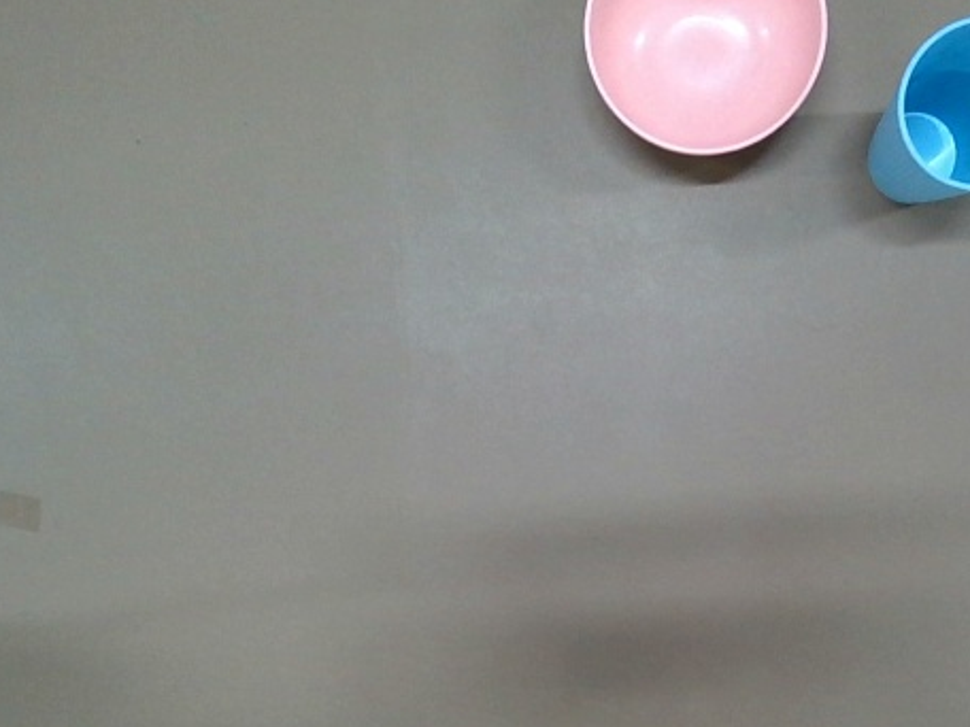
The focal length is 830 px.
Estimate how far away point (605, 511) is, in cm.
54.1
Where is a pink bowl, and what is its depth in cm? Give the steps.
Position in the image: (705, 54)
Opposite edges: (588, 59), (822, 59)
Size in pixels = 822 − 588 = 234 px
Actual size ≈ 13.0 cm
Depth = focal length × actual size ÷ size in pixels = 830 × 13.0 ÷ 234 = 46.1 cm
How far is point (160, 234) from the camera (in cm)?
52.9
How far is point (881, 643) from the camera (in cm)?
54.7
